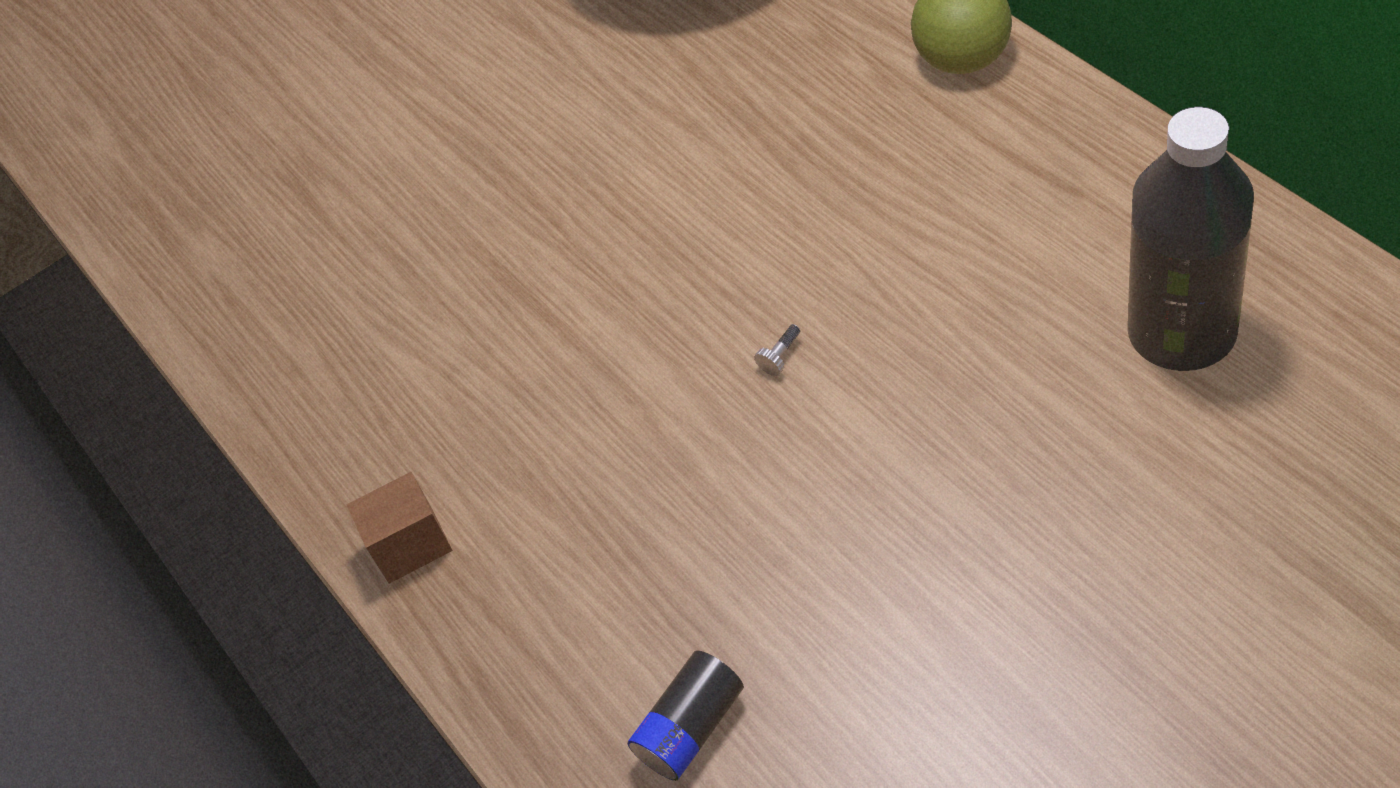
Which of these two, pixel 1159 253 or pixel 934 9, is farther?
pixel 934 9

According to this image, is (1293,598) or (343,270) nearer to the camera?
(1293,598)

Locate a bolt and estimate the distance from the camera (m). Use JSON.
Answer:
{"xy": [775, 354], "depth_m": 1.038}

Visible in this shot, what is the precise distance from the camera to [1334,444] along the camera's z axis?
0.955 metres

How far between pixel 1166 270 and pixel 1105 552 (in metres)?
0.157

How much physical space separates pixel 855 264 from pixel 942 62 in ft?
0.532

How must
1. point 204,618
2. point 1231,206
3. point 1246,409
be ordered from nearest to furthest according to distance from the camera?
point 1231,206 → point 1246,409 → point 204,618

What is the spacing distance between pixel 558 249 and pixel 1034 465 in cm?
35.5

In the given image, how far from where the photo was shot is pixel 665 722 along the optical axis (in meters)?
0.890

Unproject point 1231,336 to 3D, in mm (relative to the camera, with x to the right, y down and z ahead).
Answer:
(306, -33, 991)

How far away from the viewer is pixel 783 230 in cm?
111.9

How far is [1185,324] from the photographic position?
3.170ft

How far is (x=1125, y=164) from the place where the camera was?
3.614 feet

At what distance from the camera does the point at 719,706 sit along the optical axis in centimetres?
90.1

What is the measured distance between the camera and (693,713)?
893 millimetres

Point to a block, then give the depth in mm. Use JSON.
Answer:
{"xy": [399, 527], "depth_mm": 982}

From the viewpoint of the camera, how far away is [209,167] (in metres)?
1.253

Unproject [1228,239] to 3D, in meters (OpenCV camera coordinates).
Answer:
(0.280, -0.082, 0.913)

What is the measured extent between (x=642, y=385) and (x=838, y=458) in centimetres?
13.7
